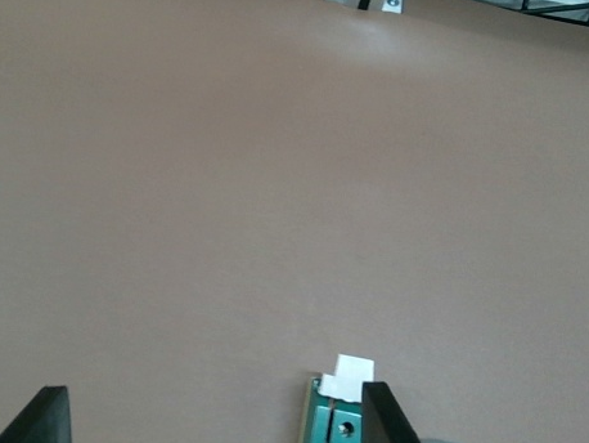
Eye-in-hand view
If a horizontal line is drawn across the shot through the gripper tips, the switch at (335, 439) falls below it.
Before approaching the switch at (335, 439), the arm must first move 2.4 inches right and 3.4 inches down.
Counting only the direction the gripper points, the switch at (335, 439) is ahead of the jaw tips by 4.7 inches.
